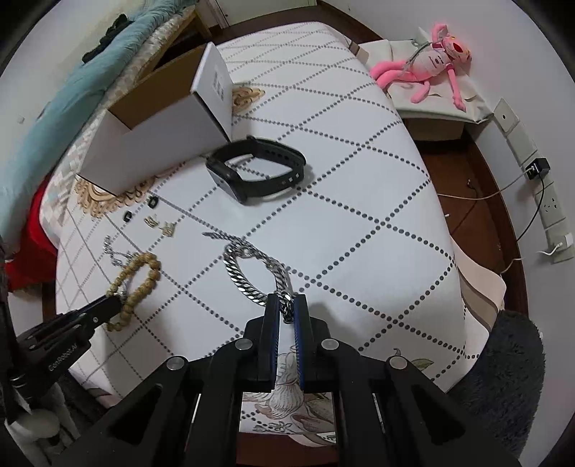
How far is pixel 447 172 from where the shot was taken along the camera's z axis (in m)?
0.55

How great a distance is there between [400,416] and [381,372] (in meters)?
0.02

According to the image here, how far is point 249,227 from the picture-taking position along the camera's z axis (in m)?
0.17

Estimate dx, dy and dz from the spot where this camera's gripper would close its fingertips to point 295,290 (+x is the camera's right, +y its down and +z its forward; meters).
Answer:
(0.006, -0.005, 0.019)

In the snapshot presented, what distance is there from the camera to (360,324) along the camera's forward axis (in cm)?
13.2

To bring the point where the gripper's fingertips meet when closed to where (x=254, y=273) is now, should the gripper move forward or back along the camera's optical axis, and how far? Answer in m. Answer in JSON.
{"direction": "forward", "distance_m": 0.028}

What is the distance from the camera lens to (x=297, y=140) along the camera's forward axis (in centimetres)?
17.8

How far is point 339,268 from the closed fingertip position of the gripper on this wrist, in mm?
43

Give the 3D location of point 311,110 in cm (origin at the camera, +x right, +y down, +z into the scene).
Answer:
(2.5, -12.9, 18.4)

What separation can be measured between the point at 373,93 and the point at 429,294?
193mm

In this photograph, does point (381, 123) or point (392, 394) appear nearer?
point (392, 394)

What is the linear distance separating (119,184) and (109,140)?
0.259 ft

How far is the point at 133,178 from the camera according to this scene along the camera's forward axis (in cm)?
20.4

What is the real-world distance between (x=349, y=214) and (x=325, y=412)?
14.2cm

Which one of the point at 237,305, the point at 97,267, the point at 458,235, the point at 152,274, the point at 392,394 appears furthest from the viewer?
the point at 458,235

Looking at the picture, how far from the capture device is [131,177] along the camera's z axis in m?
0.20

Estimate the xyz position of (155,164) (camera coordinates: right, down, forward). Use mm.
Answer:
(-137, -84, 193)

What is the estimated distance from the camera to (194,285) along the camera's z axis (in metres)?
0.17

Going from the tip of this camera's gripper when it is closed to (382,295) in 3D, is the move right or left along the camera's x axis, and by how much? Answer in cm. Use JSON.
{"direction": "right", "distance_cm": 6.2}

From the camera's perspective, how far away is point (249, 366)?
0.07 meters

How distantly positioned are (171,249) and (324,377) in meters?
0.17

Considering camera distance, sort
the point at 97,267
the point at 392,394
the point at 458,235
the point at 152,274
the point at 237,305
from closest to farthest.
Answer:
1. the point at 392,394
2. the point at 237,305
3. the point at 152,274
4. the point at 97,267
5. the point at 458,235

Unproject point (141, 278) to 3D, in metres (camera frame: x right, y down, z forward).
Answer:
(-0.142, 0.034, 0.182)

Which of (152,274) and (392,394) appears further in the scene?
(152,274)

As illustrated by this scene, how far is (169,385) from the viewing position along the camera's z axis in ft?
0.17

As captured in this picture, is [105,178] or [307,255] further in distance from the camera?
[105,178]

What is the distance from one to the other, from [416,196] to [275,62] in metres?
0.25
